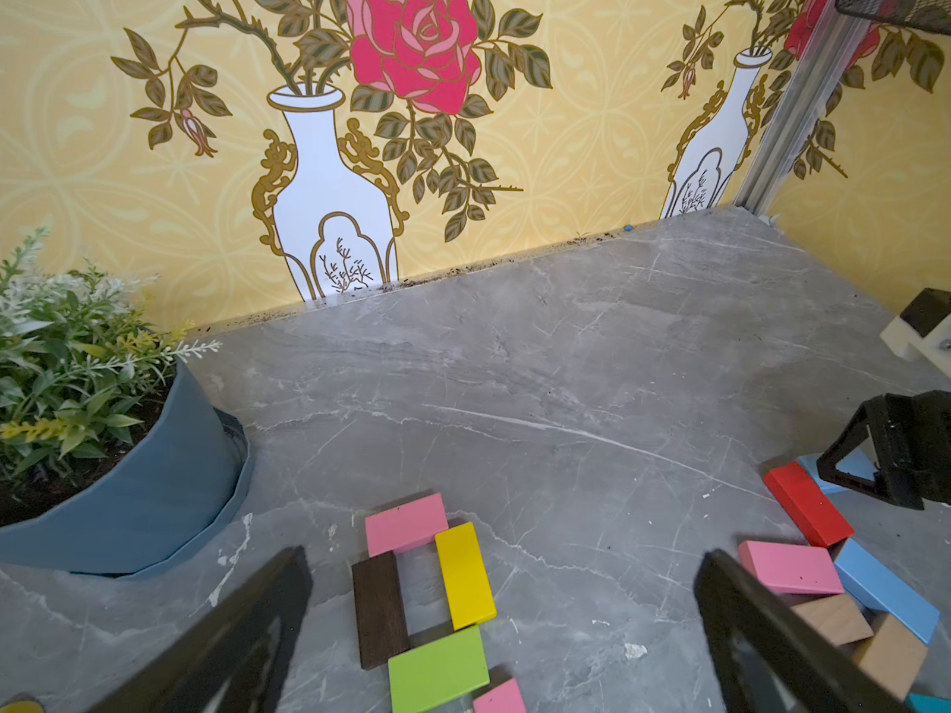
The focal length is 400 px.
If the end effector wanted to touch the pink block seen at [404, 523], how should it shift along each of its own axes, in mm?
It's 69 millimetres left, 164 millimetres down and 151 millimetres forward.
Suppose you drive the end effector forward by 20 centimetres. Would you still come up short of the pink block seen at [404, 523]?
No.
